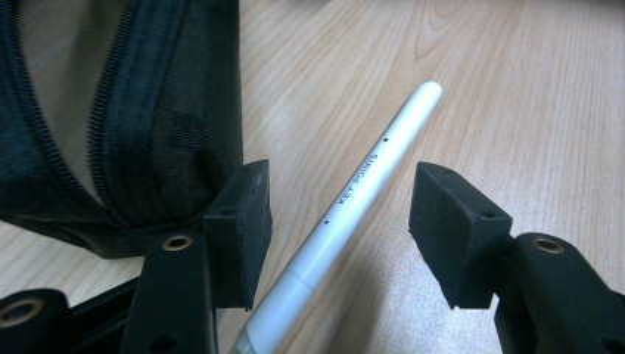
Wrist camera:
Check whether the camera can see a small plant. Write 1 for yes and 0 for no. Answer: 0
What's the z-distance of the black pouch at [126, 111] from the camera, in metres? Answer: I'd say 0.076 m.
